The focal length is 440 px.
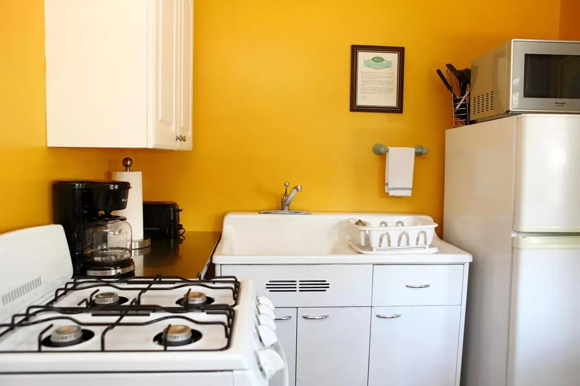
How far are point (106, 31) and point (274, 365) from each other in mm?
1195

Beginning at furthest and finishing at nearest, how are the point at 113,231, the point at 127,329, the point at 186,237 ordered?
the point at 186,237
the point at 113,231
the point at 127,329

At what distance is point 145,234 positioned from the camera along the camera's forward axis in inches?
87.0

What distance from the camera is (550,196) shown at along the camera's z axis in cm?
168

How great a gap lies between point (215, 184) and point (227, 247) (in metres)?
0.52

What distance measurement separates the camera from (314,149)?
7.99 feet

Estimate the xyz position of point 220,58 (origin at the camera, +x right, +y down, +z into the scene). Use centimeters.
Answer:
(-37, -72, 237)

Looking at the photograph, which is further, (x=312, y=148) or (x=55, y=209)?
(x=312, y=148)

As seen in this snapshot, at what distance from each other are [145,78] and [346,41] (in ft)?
4.25

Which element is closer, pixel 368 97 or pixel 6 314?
pixel 6 314

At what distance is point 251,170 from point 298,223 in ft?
1.28

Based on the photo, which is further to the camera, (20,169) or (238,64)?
(238,64)

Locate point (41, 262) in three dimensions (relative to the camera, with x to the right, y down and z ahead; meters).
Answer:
(-0.68, 0.19, 1.20)

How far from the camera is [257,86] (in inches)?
94.2

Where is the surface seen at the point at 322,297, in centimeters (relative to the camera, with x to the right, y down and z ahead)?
(14, 44, 186)

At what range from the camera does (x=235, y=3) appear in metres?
2.35

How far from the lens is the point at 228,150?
2408 millimetres

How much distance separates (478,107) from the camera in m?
2.04

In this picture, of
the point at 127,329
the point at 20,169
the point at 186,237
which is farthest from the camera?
the point at 186,237

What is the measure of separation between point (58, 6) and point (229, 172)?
118cm

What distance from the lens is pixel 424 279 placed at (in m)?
1.90

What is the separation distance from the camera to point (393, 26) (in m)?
2.42

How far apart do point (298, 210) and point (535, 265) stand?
1.17 metres
